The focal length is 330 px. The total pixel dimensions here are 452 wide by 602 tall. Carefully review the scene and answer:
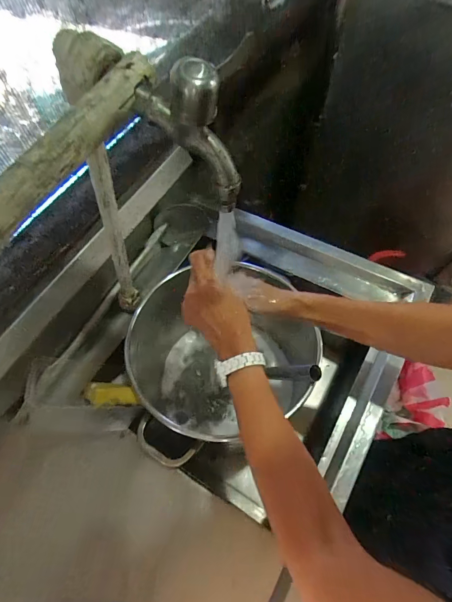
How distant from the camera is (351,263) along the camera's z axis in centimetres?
62.2

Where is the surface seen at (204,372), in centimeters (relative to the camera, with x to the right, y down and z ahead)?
(-4.8, 15.7, 72.8)

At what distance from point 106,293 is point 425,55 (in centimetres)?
68.0

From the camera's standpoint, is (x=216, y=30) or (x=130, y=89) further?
(x=216, y=30)

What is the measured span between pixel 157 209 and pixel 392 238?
61.7 cm

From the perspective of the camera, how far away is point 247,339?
417mm

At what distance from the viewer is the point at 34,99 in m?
0.39

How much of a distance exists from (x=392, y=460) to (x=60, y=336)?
0.54 metres

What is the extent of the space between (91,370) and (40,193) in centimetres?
45.7

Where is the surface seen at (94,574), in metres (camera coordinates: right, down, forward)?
(-0.193, 0.403, 0.491)

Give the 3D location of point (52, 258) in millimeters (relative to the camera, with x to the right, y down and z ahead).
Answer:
(-258, -64, 496)

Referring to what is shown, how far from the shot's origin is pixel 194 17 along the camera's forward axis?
571 mm

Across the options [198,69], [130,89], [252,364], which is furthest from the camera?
[252,364]

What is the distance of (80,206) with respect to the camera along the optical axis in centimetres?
50.5

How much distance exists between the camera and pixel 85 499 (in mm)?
613

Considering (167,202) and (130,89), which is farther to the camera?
(167,202)

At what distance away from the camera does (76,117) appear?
203 millimetres

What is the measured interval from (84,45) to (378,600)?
0.38 metres

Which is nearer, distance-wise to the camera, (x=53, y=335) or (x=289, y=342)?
(x=53, y=335)

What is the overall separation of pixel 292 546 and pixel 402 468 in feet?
0.86

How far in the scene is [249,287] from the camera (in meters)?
0.42

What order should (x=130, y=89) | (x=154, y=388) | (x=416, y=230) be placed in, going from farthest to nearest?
(x=416, y=230)
(x=154, y=388)
(x=130, y=89)

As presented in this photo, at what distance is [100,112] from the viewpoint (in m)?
0.21
